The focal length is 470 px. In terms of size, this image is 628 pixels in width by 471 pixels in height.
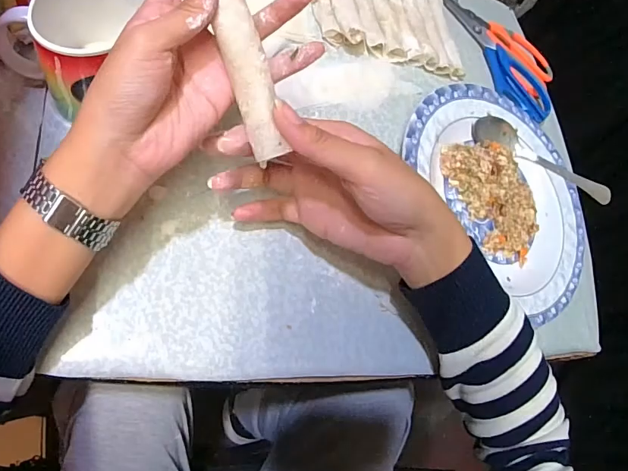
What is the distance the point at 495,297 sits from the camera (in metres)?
0.305

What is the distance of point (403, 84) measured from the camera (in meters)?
0.423

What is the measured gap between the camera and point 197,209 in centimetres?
31.9

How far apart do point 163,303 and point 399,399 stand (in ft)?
0.781

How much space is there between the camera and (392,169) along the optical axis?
0.251 metres

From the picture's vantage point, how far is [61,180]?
0.668 feet

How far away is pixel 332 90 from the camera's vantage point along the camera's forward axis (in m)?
0.389

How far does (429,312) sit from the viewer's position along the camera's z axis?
31.0 centimetres

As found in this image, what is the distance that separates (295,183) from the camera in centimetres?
29.6

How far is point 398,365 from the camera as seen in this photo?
33.7 centimetres

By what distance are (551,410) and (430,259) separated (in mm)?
170

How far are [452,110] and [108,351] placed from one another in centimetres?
34.5

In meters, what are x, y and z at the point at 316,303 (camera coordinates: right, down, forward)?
(0.003, 0.048, 0.329)

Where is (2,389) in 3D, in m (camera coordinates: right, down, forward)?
(-0.170, 0.089, 0.209)

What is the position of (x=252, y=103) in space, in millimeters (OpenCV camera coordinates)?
(-30, -69, 236)
